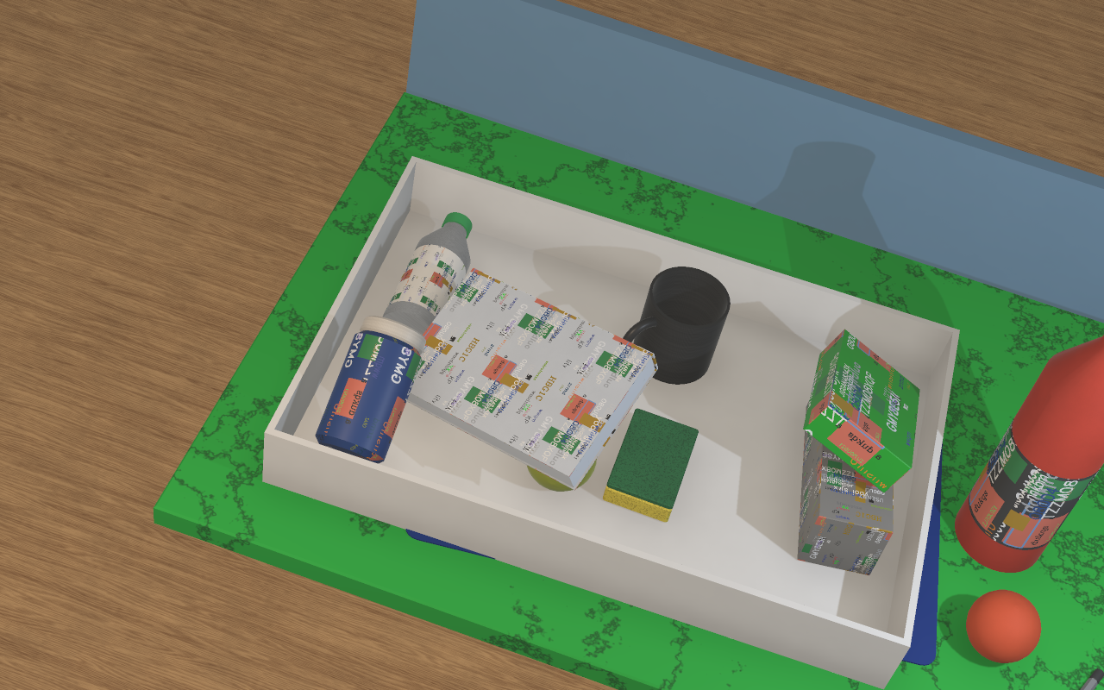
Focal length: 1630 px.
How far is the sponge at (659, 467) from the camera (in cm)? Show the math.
True span ≈ 6.6 cm
Edge pixels: (618, 453), (683, 476)
Span in pixels = √((683 - 618)² + (476 - 453)²) = 69 px
Distance from the camera = focal length × true span / span in pixels = 1630 × 6.6 / 69 = 155.9 cm
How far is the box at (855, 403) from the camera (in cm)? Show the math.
True span ≈ 11.9 cm
Edge pixels: (816, 372), (913, 450)
Span in pixels = √((913 - 816)² + (450 - 372)²) = 124 px
Distance from the camera = focal length × true span / span in pixels = 1630 × 11.9 / 124 = 156.4 cm
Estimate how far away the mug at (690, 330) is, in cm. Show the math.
True span ≈ 8.2 cm
Edge pixels: (644, 306), (716, 344)
Span in pixels = √((716 - 644)² + (344 - 306)²) = 81 px
Distance from the camera = focal length × true span / span in pixels = 1630 × 8.2 / 81 = 165.0 cm
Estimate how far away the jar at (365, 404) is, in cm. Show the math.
True span ≈ 12.8 cm
Edge pixels: (347, 452), (397, 322)
Span in pixels = √((397 - 347)² + (452 - 322)²) = 139 px
Distance from the camera = focal length × true span / span in pixels = 1630 × 12.8 / 139 = 150.1 cm
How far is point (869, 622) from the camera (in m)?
1.517
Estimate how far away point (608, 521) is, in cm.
154.5
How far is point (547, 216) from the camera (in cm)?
172.4
